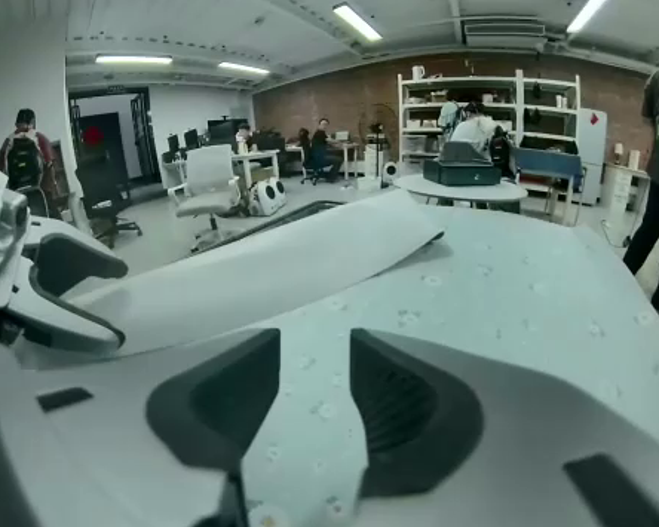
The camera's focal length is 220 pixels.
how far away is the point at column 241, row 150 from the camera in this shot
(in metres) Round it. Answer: 2.48 metres
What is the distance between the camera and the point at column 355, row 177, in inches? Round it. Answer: 185 inches
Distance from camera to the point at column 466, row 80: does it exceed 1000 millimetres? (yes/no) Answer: Yes
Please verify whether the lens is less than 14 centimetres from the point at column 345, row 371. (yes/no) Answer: No
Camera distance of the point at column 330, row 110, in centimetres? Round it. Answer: 440 centimetres
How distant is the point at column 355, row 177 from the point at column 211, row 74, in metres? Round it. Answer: 4.10 metres
